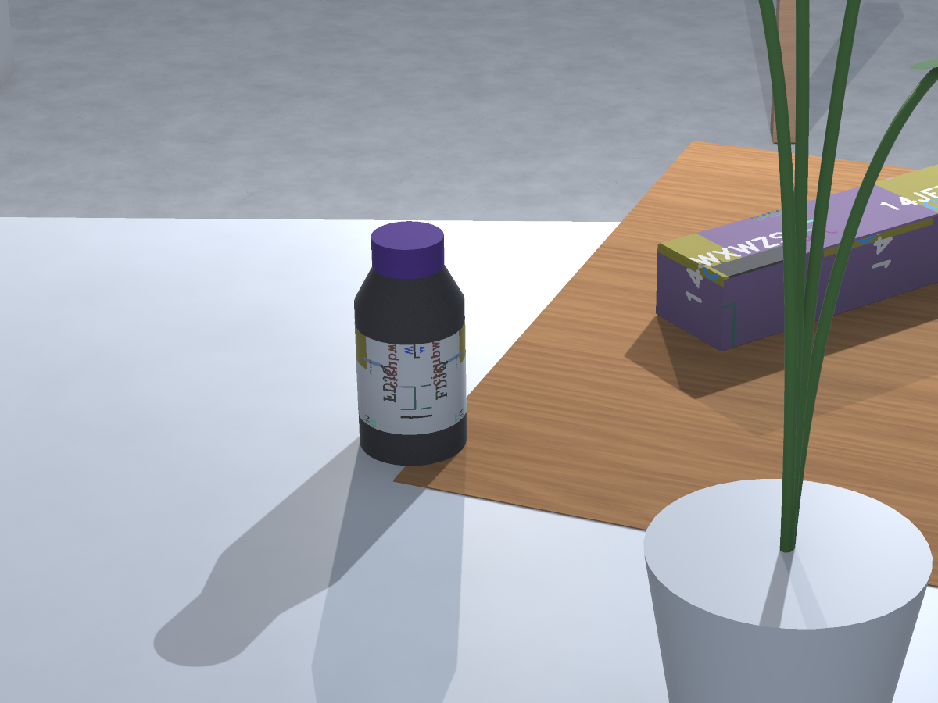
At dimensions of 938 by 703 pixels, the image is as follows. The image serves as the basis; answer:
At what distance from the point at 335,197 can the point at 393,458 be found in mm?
2257

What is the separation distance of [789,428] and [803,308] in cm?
3.9

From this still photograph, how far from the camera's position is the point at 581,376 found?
97.6 centimetres

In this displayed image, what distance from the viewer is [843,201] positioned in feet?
3.48

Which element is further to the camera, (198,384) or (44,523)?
(198,384)

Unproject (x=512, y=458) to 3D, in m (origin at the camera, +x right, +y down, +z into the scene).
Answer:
(0.018, 0.046, 0.908)

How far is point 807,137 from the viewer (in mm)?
631

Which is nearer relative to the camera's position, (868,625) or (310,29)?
(868,625)

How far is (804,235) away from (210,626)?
0.29 m

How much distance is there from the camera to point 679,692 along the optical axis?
0.69 m

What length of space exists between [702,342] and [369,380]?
189 mm

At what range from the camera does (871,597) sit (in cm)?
65.9

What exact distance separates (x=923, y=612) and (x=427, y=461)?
220 mm

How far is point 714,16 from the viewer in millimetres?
3894

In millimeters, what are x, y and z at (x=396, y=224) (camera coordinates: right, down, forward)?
(-30, -53, 893)

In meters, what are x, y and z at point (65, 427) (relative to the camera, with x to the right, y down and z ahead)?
(-0.177, 0.033, 0.940)

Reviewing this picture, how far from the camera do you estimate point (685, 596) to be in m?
0.66

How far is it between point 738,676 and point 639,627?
133mm

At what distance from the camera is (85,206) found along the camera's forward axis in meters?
3.12

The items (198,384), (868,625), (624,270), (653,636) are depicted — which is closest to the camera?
(868,625)

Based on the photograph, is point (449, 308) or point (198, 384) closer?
point (449, 308)

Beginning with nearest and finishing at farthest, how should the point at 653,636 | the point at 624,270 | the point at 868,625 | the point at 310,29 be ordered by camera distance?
1. the point at 868,625
2. the point at 653,636
3. the point at 624,270
4. the point at 310,29

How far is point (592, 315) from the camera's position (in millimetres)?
1035
